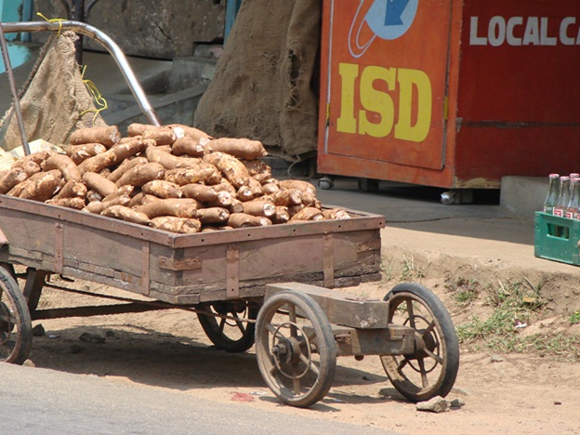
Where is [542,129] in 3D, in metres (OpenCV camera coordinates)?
(2.02, -0.70, 17.69)

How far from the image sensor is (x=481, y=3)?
670 inches

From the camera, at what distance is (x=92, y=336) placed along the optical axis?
546 inches

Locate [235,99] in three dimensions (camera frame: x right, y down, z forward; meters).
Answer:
(-0.52, -1.13, 21.06)

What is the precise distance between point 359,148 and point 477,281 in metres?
4.92

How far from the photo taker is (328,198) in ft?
59.5

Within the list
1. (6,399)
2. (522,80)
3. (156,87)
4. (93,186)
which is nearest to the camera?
(6,399)

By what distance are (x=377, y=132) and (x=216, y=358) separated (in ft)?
18.7

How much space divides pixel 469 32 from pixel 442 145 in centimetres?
95

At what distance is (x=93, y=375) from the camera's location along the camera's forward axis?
11.4 meters

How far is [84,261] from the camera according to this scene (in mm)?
10866

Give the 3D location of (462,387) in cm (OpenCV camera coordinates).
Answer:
(91, 89, 1162)

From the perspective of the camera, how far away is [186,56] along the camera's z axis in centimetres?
2453

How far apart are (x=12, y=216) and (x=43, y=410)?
270 centimetres

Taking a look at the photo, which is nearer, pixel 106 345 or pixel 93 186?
pixel 93 186

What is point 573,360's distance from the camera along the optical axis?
12170mm

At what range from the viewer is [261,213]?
35.1ft

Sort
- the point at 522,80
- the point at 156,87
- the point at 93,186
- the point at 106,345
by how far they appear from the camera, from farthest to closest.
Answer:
the point at 156,87, the point at 522,80, the point at 106,345, the point at 93,186

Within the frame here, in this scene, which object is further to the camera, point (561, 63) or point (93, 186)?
point (561, 63)

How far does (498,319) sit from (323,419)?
3.76 metres

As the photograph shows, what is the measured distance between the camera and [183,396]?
10337 mm

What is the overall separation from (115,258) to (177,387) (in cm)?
102

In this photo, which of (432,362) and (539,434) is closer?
(539,434)
